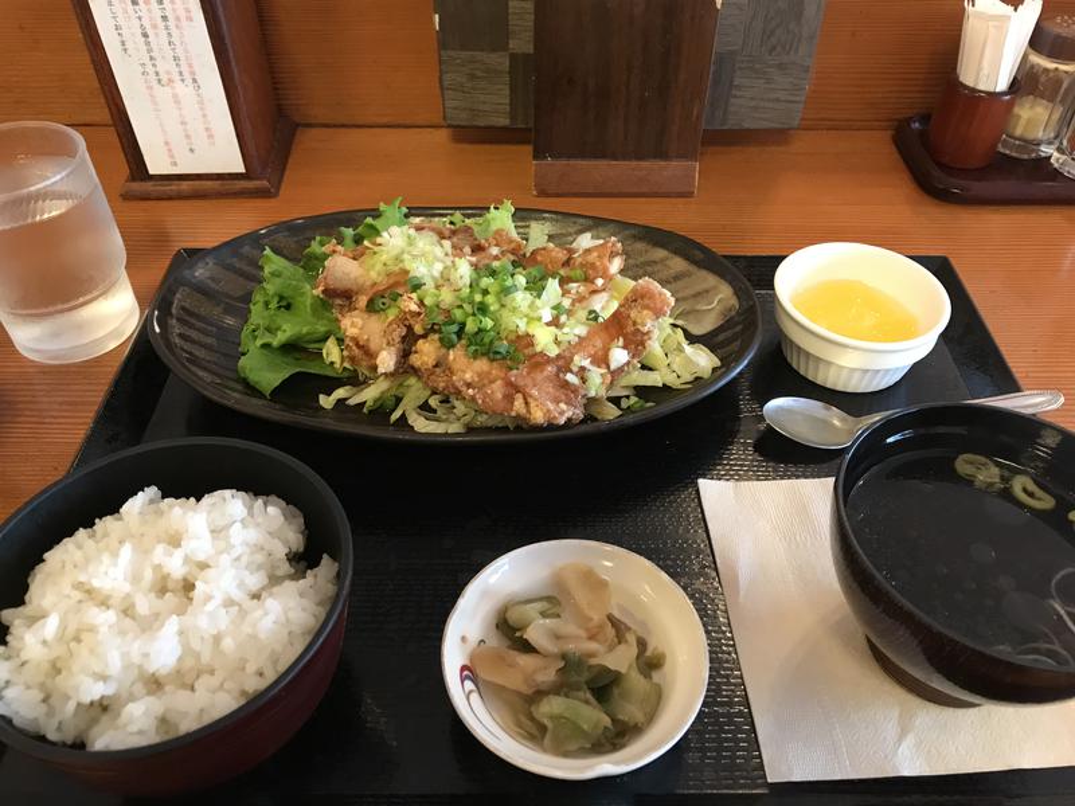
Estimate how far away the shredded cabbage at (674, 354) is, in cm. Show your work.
Opposite edges: (640, 361), (720, 361)
True size across the line of sight ~ 4.0 cm
Size in pixels = 720 - 640 = 80 px
Focal length ~ 850 px
Distance = focal length * true size / size in pixels = 850 * 4.0 / 80 = 42.5 cm
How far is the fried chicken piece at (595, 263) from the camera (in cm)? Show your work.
Opposite edges: (567, 266), (623, 265)
True size across the line of sight ~ 2.9 cm
Size in pixels = sqrt((623 - 567)**2 + (266 - 265)**2) = 56 px
Distance = focal length * true size / size in pixels = 850 * 2.9 / 56 = 44.0 cm
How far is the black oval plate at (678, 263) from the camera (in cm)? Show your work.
Opposite edges: (149, 324), (761, 324)
True size across the line of sight ~ 32.0 cm
Size in pixels = 761 - 149 = 612 px
Distance = focal length * true size / size in pixels = 850 * 32.0 / 612 = 44.4 cm
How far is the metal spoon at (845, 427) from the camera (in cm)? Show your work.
Opposite edges: (761, 412), (1061, 405)
True size across the line of sight ~ 14.5 cm
Size in pixels = sqrt((1061 - 761)**2 + (412 - 405)**2) = 300 px
Distance = focal length * true size / size in pixels = 850 * 14.5 / 300 = 41.1 cm
